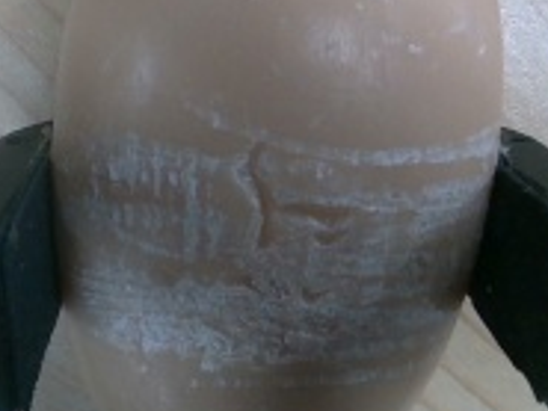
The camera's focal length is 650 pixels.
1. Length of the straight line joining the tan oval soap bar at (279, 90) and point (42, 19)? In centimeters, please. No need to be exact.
4 cm
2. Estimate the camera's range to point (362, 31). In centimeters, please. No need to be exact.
6 cm
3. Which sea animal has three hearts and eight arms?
The octopus has three hearts and eight arms.
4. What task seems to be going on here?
Gripping or picking up an object
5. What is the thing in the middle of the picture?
It is a smooth tan, rounded object with rough whitish marks across it, possibly a bar of soap.
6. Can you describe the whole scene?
A tan, rounded object fills most of the view, with a dark gripper finger on each side of it. Its surface is smooth near the top, with whitish scuffs and a few cracks or dents across the middle and lower part. A pale, wood-like surface shows behind it.
